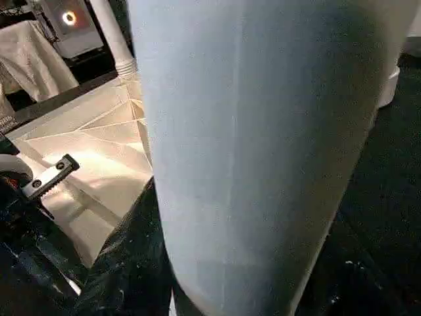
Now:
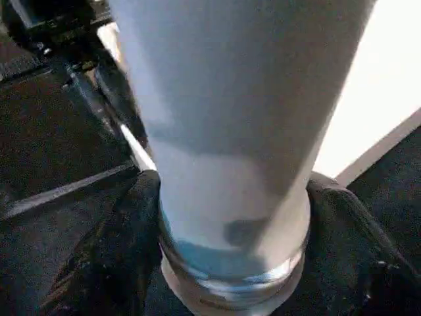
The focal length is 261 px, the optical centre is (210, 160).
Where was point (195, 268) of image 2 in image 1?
out of view
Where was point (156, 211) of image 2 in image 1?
on the gripper
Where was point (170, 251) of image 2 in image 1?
on the gripper
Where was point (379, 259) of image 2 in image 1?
on the gripper
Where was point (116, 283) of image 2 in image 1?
on the gripper
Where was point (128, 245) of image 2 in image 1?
on the gripper
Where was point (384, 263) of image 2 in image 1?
on the gripper
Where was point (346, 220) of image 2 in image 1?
on the gripper
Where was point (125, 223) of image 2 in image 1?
on the gripper
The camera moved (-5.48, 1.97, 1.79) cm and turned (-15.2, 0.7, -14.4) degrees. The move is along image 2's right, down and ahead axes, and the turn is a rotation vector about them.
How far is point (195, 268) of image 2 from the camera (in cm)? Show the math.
Match in image 1: out of view, so can't triangulate
Depth by eye ≈ 8.1 cm
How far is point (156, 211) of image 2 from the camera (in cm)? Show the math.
Match in image 1: it moves with the camera, so can't triangulate
Depth by eye ≈ 8.1 cm
